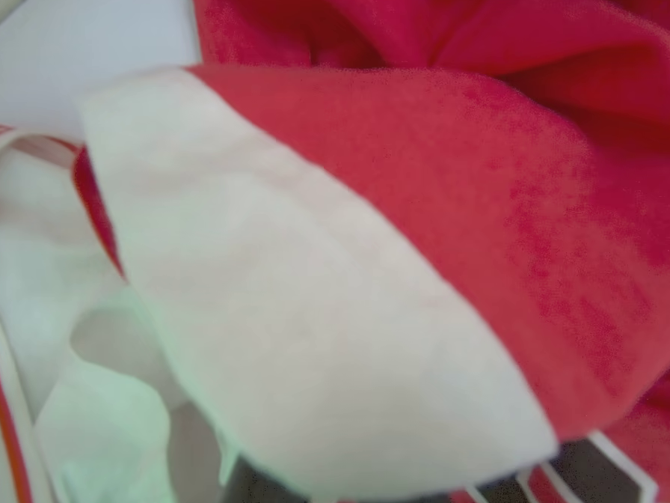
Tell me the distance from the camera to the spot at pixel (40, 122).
Looking through the camera, the spot at pixel (40, 122) is about 12.8 centimetres away.
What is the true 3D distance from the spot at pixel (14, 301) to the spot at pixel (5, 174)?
The distance separating the spot at pixel (14, 301) and the spot at pixel (5, 174) is roughly 3.6 centimetres.
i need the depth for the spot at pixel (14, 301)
The spot at pixel (14, 301) is at a depth of 9.6 centimetres.
